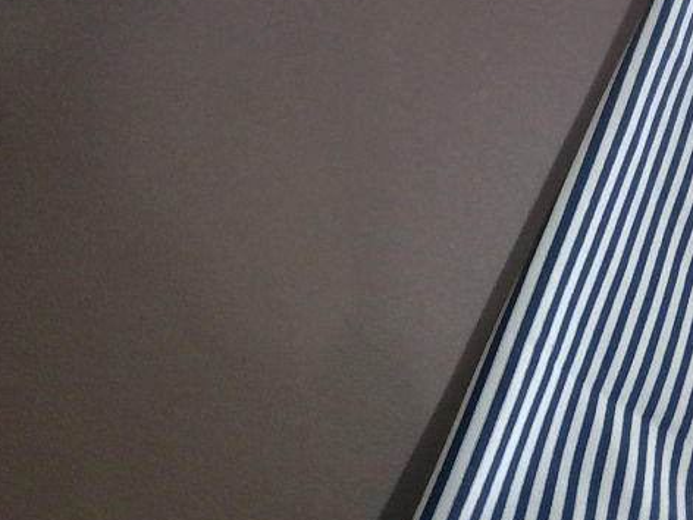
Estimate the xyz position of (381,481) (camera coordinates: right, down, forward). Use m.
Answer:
(0.009, 0.057, 0.175)

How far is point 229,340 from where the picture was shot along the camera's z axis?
0.565 ft

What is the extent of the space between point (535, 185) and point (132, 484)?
0.454 ft

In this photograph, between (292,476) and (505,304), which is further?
(505,304)

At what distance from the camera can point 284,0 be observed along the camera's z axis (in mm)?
196

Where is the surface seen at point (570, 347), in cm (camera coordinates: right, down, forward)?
(6.5, 2.5, 19.5)

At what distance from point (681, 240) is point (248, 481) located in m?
0.152

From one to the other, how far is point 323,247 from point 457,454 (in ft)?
0.217

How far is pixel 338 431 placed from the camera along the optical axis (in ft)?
0.572

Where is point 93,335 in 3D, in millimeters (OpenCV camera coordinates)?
(-60, 18, 164)

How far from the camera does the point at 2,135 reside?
0.553 ft

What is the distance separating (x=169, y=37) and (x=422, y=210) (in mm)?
82

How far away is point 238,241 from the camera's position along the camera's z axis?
17.8cm

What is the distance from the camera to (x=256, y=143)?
0.185 metres

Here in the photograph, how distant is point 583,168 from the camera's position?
210 millimetres

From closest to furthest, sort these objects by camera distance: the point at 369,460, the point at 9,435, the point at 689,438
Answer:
the point at 9,435
the point at 369,460
the point at 689,438

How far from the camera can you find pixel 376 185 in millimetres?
192

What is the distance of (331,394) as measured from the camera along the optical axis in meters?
0.176

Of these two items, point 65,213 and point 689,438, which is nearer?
point 65,213

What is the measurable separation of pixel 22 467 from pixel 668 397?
17.7 centimetres

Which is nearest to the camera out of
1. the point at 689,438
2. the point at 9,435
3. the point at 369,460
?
the point at 9,435

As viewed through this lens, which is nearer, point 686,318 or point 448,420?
point 448,420

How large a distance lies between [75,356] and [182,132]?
6.2 centimetres
